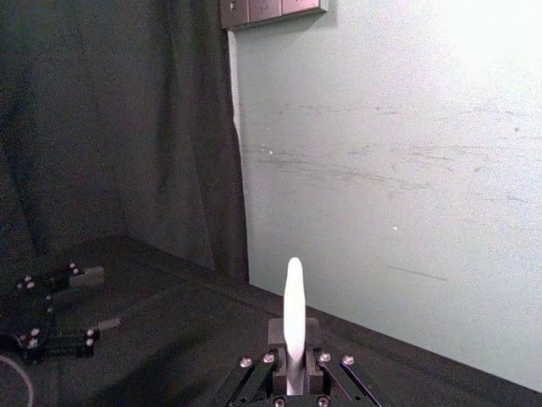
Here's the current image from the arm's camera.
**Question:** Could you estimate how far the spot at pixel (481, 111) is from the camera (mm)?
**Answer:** about 564 millimeters

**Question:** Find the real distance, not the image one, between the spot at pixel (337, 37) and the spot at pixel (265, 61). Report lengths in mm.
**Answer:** about 185 millimeters

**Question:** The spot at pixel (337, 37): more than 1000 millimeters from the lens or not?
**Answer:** nope

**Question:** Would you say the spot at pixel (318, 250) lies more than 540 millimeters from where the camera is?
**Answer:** yep

